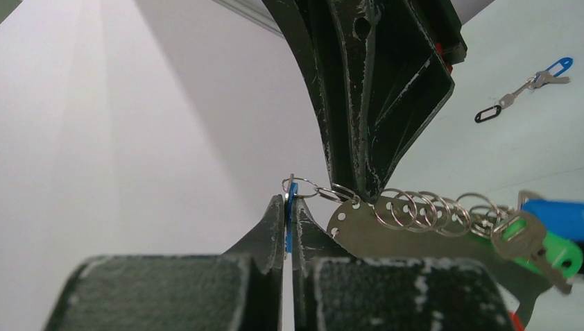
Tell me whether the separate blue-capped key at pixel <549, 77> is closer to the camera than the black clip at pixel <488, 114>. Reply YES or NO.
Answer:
YES
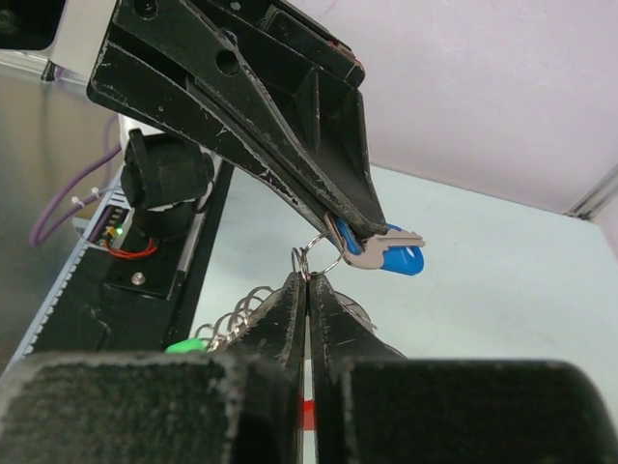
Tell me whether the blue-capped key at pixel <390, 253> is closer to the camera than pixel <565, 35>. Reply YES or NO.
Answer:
YES
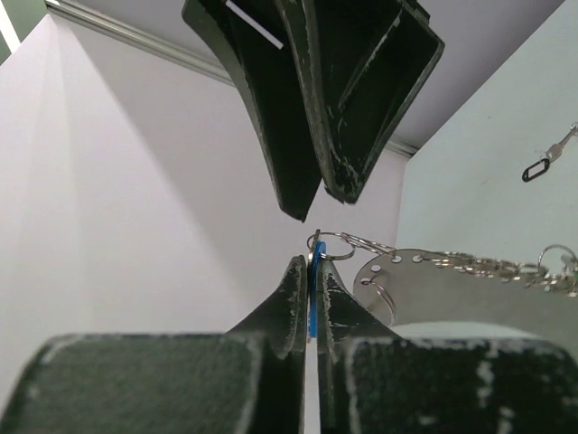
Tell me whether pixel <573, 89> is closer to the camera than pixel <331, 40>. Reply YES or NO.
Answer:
NO
